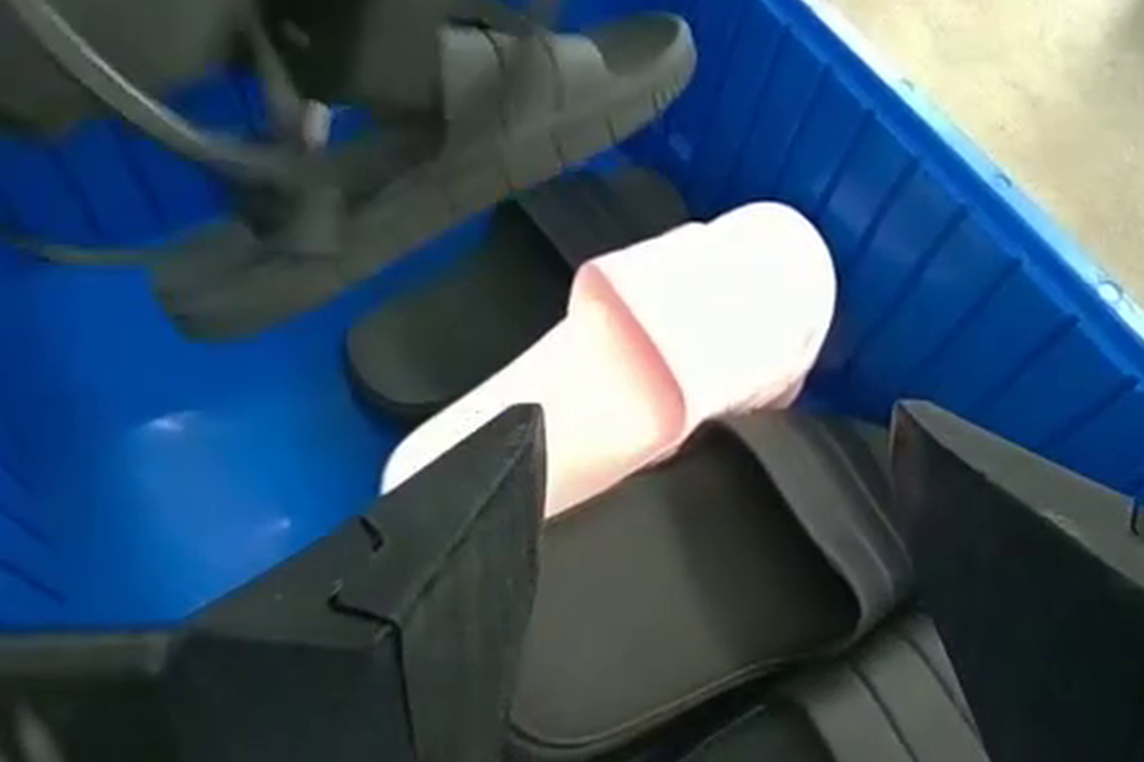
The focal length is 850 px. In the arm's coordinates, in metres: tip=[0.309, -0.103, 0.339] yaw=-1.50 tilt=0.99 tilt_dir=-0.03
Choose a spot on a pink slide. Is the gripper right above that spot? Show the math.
Pink slide: pixel (664, 360)
Going straight down, the gripper lands at: (591, 728)
Error right in the image ≈ 0.026 m
Error up in the image ≈ 0.150 m
Image right, in the arm's axes = (cos(yaw), sin(yaw)) = (cos(-1.50), sin(-1.50)) = (0.071, -0.997)
Image up, in the arm's axes = (-sin(yaw), cos(yaw)) = (0.997, 0.071)
Move = error right × image right + error up × image up = 0.026 × (0.071, -0.997) + 0.150 × (0.997, 0.071) = (0.151, -0.015) m
Target = tip + move = (0.309, -0.103) + (0.151, -0.015) = (0.460, -0.118) m
Distance to move = √(0.151² + (-0.015)²) = 0.152 m
Lined up (within 0.02 m)? 0.152 ≥ 0.02, so no
